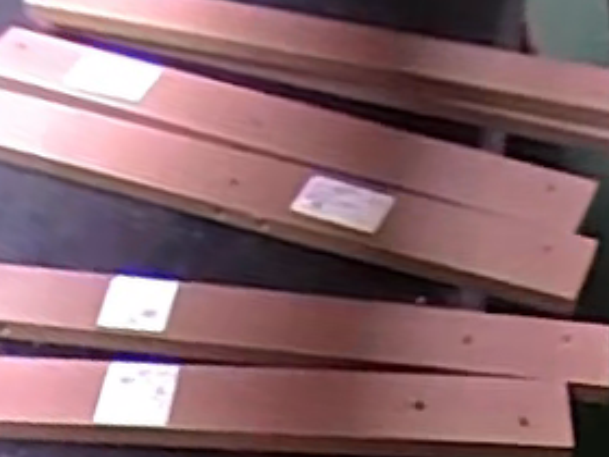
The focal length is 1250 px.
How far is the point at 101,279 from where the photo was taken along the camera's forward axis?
0.825 meters

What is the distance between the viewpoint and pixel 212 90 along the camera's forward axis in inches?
40.76

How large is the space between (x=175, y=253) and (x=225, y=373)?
12.8 centimetres

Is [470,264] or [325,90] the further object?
[325,90]

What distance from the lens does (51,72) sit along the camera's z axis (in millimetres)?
1074

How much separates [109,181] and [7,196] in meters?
0.077

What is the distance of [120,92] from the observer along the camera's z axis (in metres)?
1.036

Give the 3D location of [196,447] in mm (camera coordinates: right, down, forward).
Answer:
(-64, 129, 729)

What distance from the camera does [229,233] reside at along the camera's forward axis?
0.909m

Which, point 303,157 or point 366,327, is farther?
point 303,157

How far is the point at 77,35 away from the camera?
1135mm

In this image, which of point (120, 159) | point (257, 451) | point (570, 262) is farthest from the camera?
point (120, 159)

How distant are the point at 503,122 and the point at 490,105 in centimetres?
1.8

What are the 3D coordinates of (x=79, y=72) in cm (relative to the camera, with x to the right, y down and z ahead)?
(-19.1, -13.1, 106.8)

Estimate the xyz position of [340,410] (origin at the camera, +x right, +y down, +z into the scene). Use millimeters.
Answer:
(21, 107, 736)

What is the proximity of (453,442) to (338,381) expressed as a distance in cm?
8.1

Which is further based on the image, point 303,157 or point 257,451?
point 303,157

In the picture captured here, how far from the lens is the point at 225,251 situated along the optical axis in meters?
0.883

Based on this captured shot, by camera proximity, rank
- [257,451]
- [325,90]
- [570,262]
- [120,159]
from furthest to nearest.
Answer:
[325,90], [120,159], [570,262], [257,451]

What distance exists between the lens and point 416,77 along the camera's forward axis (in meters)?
1.025

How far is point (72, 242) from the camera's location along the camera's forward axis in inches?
34.71

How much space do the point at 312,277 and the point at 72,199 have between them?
0.203 m

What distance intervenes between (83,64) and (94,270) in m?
0.290
